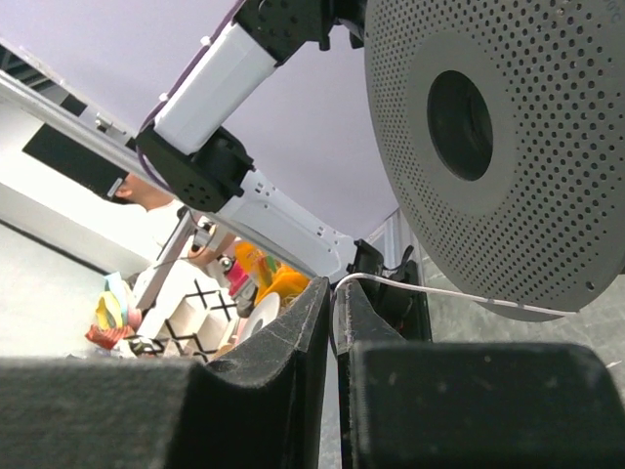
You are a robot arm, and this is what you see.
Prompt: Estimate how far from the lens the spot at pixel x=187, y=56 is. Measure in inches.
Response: 32.0

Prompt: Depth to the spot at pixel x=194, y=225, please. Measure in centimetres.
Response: 114.8

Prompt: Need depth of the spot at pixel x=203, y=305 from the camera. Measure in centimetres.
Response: 333.5

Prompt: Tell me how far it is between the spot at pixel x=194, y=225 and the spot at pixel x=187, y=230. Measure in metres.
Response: 0.026

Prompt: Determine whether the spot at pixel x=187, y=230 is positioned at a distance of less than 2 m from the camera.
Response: yes

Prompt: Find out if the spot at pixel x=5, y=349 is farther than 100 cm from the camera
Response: yes

